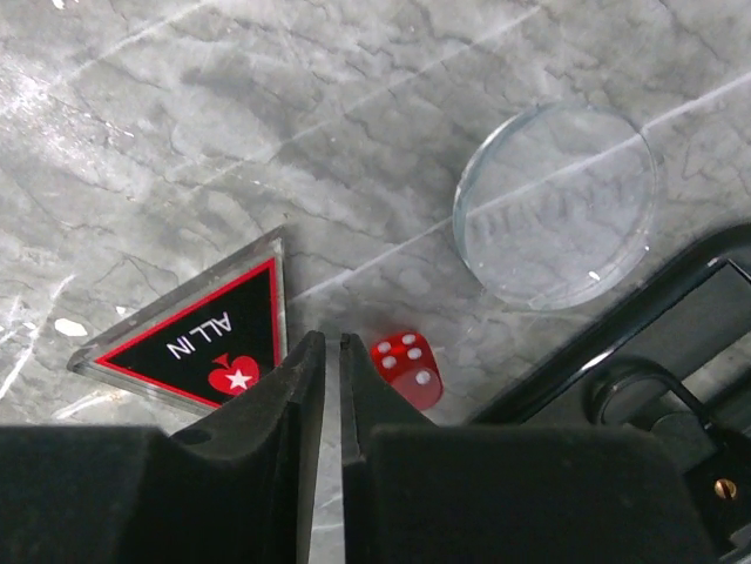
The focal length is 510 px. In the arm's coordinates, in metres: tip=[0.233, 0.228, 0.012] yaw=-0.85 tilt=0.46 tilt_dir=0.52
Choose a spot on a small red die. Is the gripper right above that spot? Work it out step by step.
Small red die: pixel (401, 353)
Going straight down, the gripper lands at: (330, 335)
Error right in the image ~ 0.021 m
Error up in the image ~ -0.005 m
Image right, in the arm's axes = (cos(yaw), sin(yaw)) = (cos(-0.85), sin(-0.85)) = (0.660, -0.751)
Image up, in the arm's axes = (-sin(yaw), cos(yaw)) = (0.751, 0.660)
Move = error right * image right + error up * image up = 0.021 * (0.660, -0.751) + (-0.005) * (0.751, 0.660) = (0.010, -0.019) m
New position = tip + move = (0.233, 0.228) + (0.010, -0.019) = (0.243, 0.209) m
Distance to move = sqrt(0.010**2 + (-0.019)**2) = 0.021 m
Lined up (within 0.02 m)? 0.021 >= 0.02, so no
